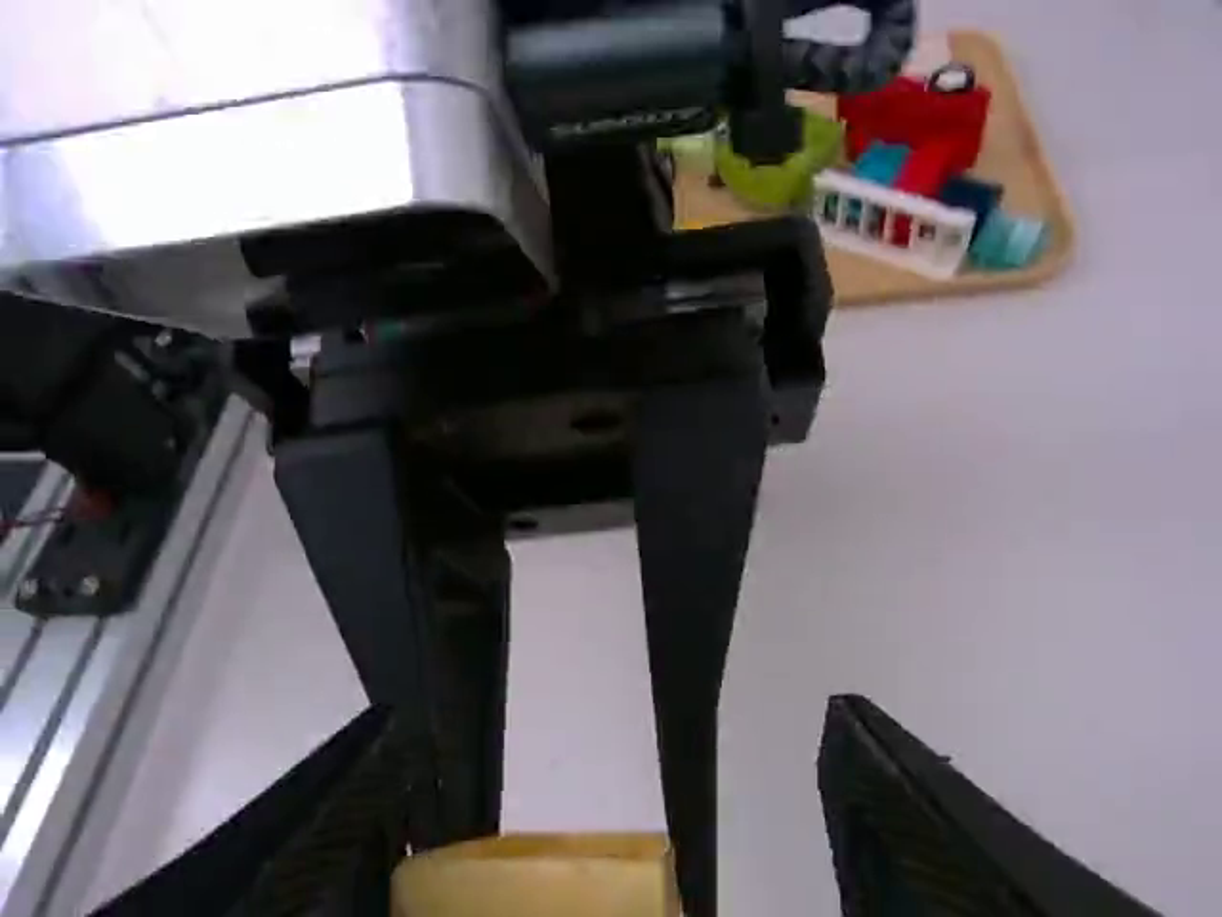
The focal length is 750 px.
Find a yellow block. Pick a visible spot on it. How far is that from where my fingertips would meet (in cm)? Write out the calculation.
Where the fingertips would meet: at (618, 742), depth ≈ 9.5 cm
Yellow block: at (539, 881), depth ≈ 8.3 cm
Ahead = object depth - fingertip depth = 8.3 - 9.5 = -1.2 cm
Right of the fingertips ≈ -0.9 cm
Down from the fingertips ≈ 1.1 cm
Distance = √(ahead² + right² + down²) = √((-1.2)² + (-0.9)² + 1.1²) = 1.9 cm
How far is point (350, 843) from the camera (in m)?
0.076
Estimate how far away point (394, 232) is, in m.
0.078
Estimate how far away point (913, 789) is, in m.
0.068
